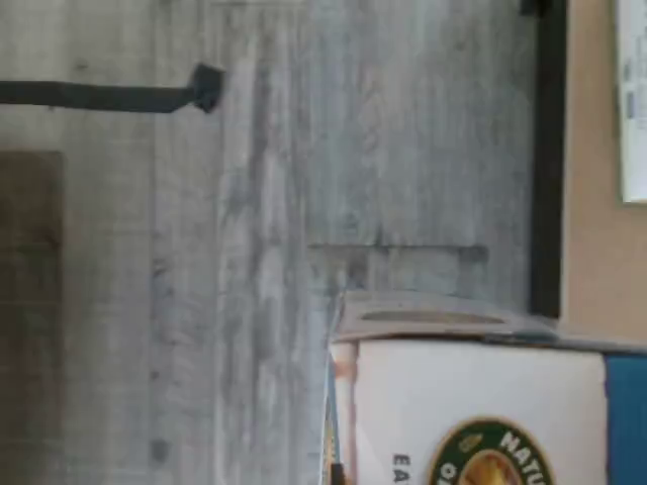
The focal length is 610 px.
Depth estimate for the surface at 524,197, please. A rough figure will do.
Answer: About 18 in
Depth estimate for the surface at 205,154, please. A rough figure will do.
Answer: About 18 in
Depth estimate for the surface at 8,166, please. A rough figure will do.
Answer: About 18 in
